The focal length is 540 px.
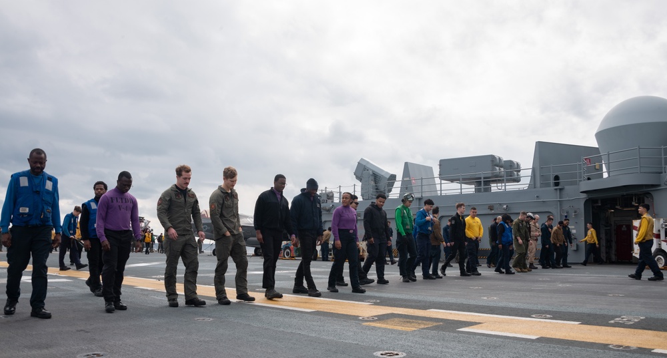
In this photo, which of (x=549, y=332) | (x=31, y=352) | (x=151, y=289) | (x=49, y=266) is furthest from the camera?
(x=49, y=266)

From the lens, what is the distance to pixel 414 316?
6047mm

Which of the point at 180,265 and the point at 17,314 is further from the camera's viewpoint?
the point at 180,265

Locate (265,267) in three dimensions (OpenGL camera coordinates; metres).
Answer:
(-1.00, -1.29, -7.85)

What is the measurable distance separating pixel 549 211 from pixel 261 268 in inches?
524

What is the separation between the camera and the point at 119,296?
658 cm

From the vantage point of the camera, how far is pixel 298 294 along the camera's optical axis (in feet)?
27.9

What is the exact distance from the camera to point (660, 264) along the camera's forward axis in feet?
54.3

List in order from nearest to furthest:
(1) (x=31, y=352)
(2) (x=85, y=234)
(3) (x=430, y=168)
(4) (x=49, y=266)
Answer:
1. (1) (x=31, y=352)
2. (2) (x=85, y=234)
3. (4) (x=49, y=266)
4. (3) (x=430, y=168)

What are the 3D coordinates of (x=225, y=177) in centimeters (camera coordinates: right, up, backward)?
(-146, 1, -732)

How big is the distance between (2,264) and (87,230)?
1101 centimetres

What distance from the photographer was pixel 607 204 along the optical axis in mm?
22547

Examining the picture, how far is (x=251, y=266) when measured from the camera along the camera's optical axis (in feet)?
53.8

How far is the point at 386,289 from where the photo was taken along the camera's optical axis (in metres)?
9.50

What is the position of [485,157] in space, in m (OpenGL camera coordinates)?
(7.45, 1.06, -26.30)

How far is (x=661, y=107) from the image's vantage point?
70.9ft

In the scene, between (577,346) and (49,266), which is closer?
(577,346)

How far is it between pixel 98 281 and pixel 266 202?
290cm

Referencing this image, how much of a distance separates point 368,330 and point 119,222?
3495 millimetres

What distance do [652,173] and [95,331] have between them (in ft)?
65.8

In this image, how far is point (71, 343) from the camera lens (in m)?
4.49

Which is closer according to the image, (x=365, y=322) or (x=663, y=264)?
(x=365, y=322)

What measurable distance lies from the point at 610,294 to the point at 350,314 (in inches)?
196
